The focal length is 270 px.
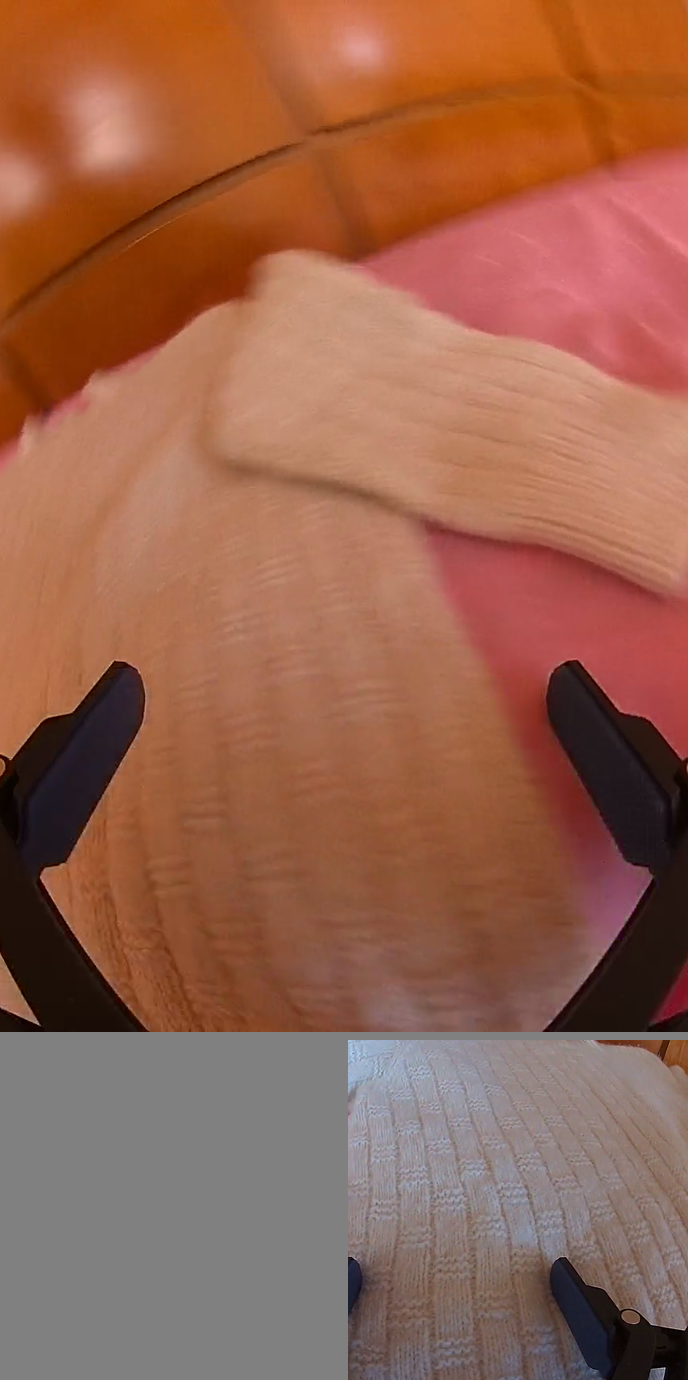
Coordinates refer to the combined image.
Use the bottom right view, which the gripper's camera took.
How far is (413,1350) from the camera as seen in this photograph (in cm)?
9.0

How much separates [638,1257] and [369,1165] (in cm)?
15.1

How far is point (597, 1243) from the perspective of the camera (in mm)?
133

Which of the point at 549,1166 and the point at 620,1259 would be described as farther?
the point at 549,1166

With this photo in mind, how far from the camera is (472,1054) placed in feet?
0.684

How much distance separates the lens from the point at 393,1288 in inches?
3.95

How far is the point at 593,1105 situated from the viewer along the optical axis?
0.681 ft

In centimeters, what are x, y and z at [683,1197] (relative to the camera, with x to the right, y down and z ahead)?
(11.7, -0.6, 16.5)

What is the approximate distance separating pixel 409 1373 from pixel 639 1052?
1.509 ft

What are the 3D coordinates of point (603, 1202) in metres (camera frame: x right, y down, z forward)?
(0.048, -0.003, 0.148)

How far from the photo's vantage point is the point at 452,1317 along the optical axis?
100 mm

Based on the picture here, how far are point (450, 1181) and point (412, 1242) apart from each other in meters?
0.038

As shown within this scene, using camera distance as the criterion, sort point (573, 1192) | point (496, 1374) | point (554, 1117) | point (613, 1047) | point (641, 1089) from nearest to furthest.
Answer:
point (496, 1374)
point (573, 1192)
point (554, 1117)
point (641, 1089)
point (613, 1047)

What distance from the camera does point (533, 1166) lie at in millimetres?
151

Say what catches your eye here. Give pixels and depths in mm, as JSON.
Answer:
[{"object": "sweater", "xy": [501, 1170], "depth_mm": 145}]

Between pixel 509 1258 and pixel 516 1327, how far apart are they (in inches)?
1.22

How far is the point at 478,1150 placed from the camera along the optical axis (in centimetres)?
14.9

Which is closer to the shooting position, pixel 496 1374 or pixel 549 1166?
pixel 496 1374
